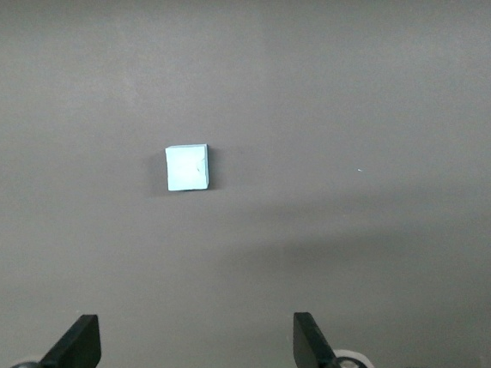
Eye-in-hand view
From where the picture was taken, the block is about 49.0 cm away.
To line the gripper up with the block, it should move 3.8 cm to the left and 10.7 cm up.
